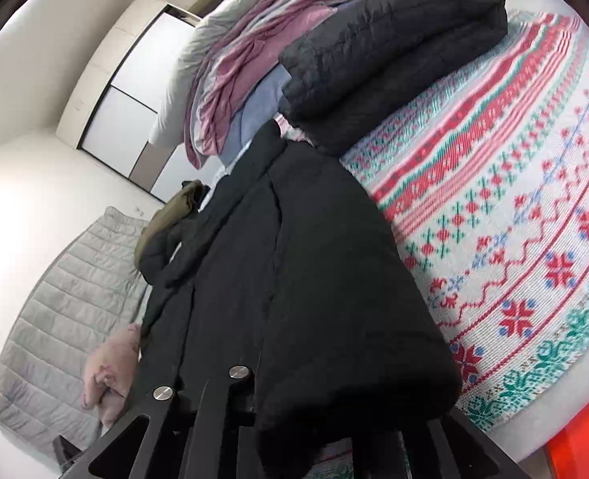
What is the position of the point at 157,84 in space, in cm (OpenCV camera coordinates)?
(-122.9, -142.5, 169.0)

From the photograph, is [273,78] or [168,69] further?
[168,69]

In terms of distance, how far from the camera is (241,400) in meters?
0.07

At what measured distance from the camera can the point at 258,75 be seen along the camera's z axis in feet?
2.18

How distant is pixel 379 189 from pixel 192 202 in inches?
41.45

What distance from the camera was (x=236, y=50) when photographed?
23.24 inches

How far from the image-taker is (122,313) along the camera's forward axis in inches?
41.89

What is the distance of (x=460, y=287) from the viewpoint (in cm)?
10.0

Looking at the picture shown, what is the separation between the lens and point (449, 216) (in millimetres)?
124

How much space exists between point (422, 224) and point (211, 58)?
0.84 m

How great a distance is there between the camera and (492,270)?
9.0 cm

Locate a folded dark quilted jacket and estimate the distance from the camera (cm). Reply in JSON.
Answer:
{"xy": [395, 56], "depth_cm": 17.7}

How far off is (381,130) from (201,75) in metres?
0.75

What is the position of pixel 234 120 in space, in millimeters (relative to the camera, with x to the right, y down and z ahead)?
(-204, -411, 770)

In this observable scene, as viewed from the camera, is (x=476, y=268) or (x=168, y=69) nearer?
(x=476, y=268)

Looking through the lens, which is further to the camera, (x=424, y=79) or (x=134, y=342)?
(x=134, y=342)

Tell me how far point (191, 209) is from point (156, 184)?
1.56 metres

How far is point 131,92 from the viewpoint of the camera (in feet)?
5.44
